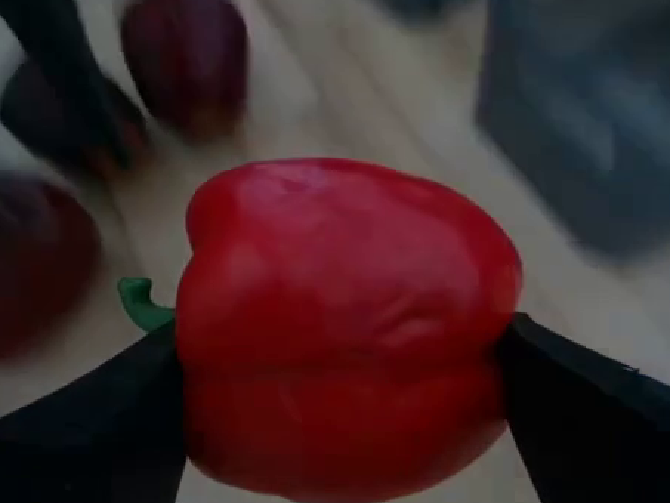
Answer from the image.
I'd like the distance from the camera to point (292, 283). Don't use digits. Eight centimetres
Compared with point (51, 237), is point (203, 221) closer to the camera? Yes
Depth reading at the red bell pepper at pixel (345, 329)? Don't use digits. Eight centimetres
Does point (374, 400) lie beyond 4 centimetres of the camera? Yes
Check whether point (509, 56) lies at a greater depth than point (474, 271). Yes
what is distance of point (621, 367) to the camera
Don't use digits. Eight centimetres
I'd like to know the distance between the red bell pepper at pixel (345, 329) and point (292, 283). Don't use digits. One centimetre
